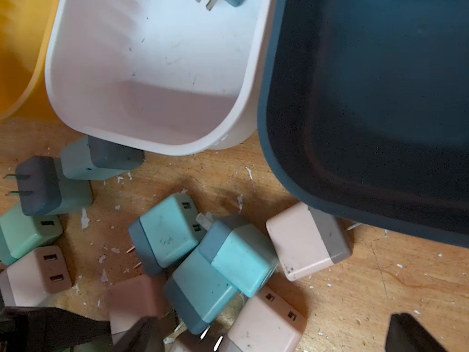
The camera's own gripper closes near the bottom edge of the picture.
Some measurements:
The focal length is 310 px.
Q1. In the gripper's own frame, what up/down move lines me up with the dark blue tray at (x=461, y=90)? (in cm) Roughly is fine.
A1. up: 4

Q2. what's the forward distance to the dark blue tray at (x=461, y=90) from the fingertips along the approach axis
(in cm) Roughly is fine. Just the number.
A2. 13

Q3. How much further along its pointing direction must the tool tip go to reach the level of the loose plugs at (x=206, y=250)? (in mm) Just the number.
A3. 87

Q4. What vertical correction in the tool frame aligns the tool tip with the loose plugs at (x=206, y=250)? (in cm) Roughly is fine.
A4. down: 5

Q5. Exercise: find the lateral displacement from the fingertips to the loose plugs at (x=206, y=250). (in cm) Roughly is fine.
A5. left: 4

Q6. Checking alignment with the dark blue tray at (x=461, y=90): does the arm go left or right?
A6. right

